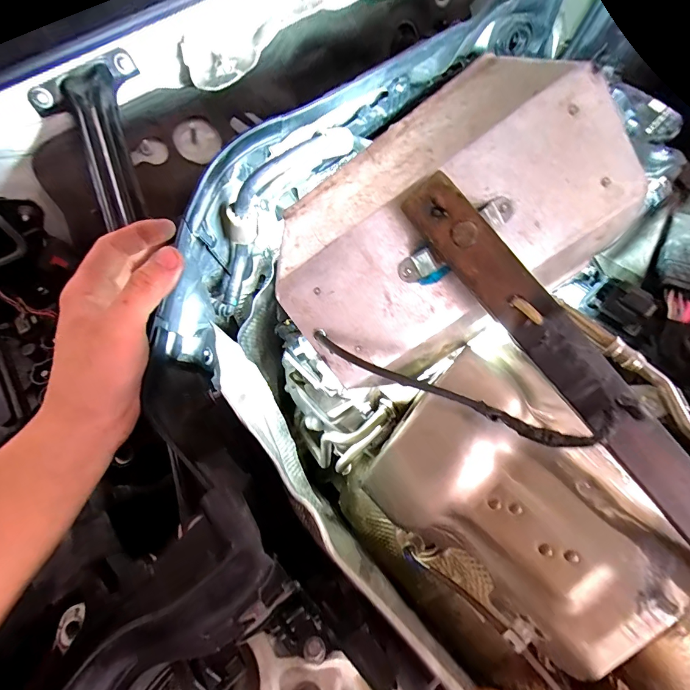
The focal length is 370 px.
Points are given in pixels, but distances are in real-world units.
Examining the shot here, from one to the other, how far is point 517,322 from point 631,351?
0.124 meters

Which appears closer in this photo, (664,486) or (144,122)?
(664,486)

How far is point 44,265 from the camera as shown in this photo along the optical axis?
396 mm

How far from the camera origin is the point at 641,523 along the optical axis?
0.797ft

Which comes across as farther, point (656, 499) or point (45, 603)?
point (45, 603)

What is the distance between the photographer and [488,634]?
359mm

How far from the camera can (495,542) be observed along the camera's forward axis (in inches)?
10.34

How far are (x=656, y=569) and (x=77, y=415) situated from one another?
352 millimetres

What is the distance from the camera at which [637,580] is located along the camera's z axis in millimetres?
230

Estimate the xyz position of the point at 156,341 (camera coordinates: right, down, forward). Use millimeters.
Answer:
(-137, -3, 272)

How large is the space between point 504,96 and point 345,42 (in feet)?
1.388

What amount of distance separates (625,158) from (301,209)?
8.36 inches

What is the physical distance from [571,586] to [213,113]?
1.884 feet

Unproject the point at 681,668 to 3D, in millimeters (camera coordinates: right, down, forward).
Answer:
(209, 202, 232)

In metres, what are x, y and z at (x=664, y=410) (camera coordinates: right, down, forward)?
(0.230, 0.047, 0.269)

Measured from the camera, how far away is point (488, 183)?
0.240 metres

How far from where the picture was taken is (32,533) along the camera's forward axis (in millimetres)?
197

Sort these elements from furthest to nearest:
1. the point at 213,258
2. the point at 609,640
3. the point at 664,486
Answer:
the point at 213,258 > the point at 609,640 > the point at 664,486

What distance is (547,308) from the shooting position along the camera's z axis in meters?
0.207

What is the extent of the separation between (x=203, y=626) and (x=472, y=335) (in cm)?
25.4

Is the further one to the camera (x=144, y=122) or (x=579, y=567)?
(x=144, y=122)

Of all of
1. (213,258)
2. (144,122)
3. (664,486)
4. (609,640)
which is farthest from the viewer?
(144,122)

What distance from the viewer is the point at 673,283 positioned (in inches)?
11.48
